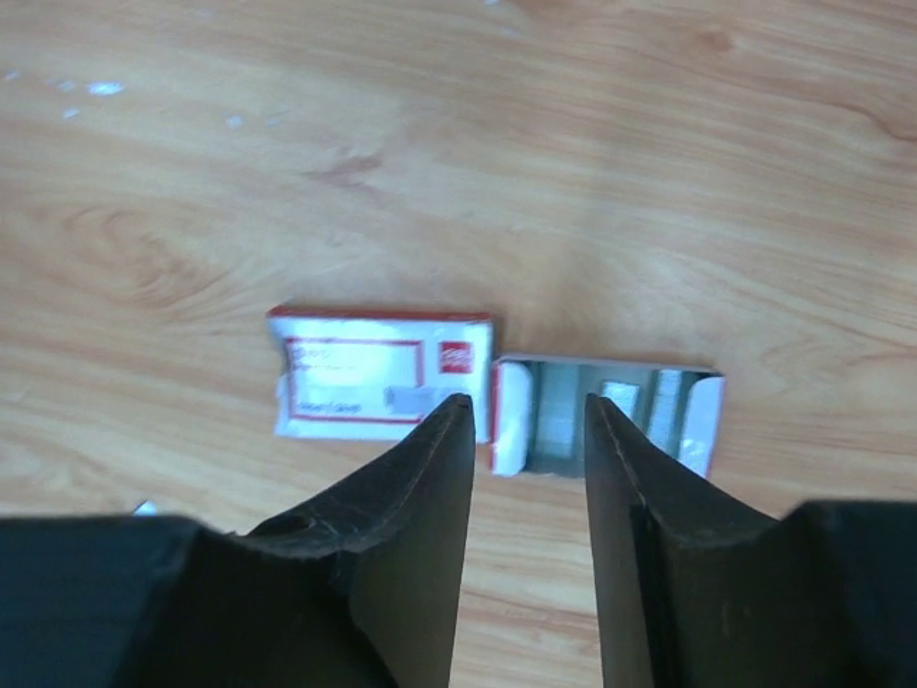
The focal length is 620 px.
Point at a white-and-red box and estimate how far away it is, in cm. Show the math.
Pixel: (376, 361)
Edges: (282, 371), (488, 378)
Apparent size = sqrt((488 - 282)^2 + (378 - 371)^2) = 206 px
True size: about 6.3 cm
Distance = focal length * true size / apparent size = 620 * 6.3 / 206 = 19.0 cm
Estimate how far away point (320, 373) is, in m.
0.187
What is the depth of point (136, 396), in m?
0.203
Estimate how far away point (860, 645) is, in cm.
3.0
